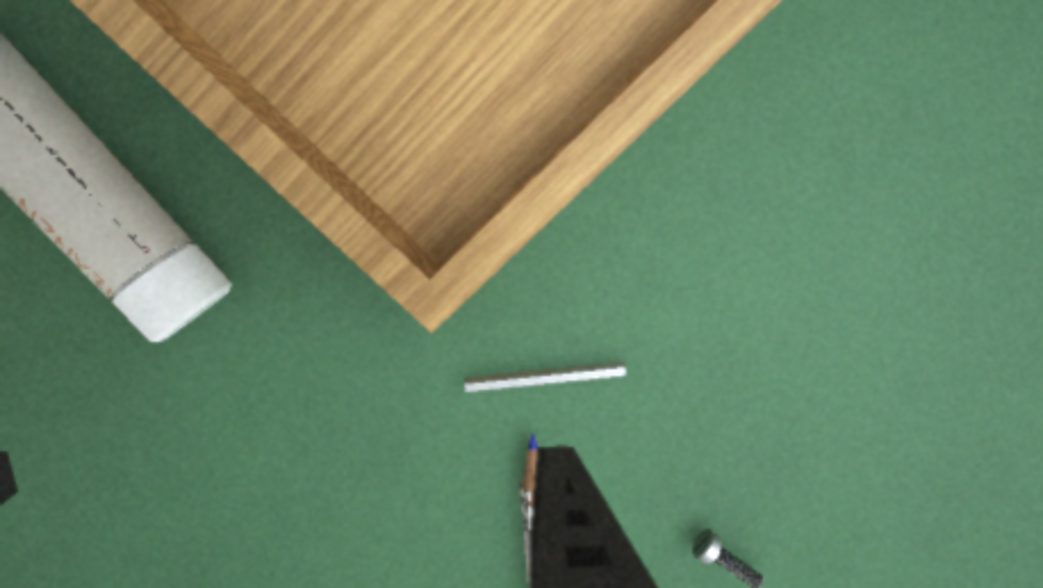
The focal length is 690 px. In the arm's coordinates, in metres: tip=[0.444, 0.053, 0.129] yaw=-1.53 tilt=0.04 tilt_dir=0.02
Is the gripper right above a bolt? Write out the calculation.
Bolt: at (725, 559)
Where the gripper would land: (378, 333)
Error right in the picture ≈ 0.081 m
Error up in the picture ≈ -0.055 m
Picture right, in the arm's axes = (cos(yaw), sin(yaw)) = (cos(-1.53), sin(-1.53)) = (0.041, -0.999)
Picture up, in the arm's axes = (-sin(yaw), cos(yaw)) = (0.999, 0.041)
Move = error right · picture right + error up · picture up = 0.081 · (0.041, -0.999) + (-0.055) · (0.999, 0.041) = (-0.052, -0.083) m
New position = tip + move = (0.444, 0.053) + (-0.052, -0.083) = (0.392, -0.030) m
Distance to move = √((-0.052)² + (-0.083)²) = 0.098 m
Lined up (within 0.02 m)? 0.098 ≥ 0.02, so no
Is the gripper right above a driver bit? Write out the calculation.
Driver bit: at (545, 377)
Where the gripper would land: (378, 333)
Error right in the picture ≈ 0.039 m
Error up in the picture ≈ -0.010 m
Picture right, in the arm's axes = (cos(yaw), sin(yaw)) = (cos(-1.53), sin(-1.53)) = (0.041, -0.999)
Picture up, in the arm's axes = (-sin(yaw), cos(yaw)) = (0.999, 0.041)
Move = error right · picture right + error up · picture up = 0.039 · (0.041, -0.999) + (-0.010) · (0.999, 0.041) = (-0.008, -0.039) m
New position = tip + move = (0.444, 0.053) + (-0.008, -0.039) = (0.436, 0.014) m
Distance to move = √((-0.008)² + (-0.039)²) = 0.040 m
Lined up (within 0.02 m)? 0.040 ≥ 0.02, so no
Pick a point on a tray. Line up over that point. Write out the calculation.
Tray: at (463, 1)
Where the gripper would land: (378, 333)
Error right in the picture ≈ 0.023 m
Error up in the picture ≈ 0.071 m
Picture right, in the arm's axes = (cos(yaw), sin(yaw)) = (cos(-1.53), sin(-1.53)) = (0.041, -0.999)
Picture up, in the arm's axes = (-sin(yaw), cos(yaw)) = (0.999, 0.041)
Move = error right · picture right + error up · picture up = 0.023 · (0.041, -0.999) + 0.071 · (0.999, 0.041) = (0.072, -0.020) m
New position = tip + move = (0.444, 0.053) + (0.072, -0.020) = (0.516, 0.033) m
Distance to move = √(0.072² + (-0.020)²) = 0.075 m
Lined up before moving (within 0.02 m)? 0.075 ≥ 0.02, so no
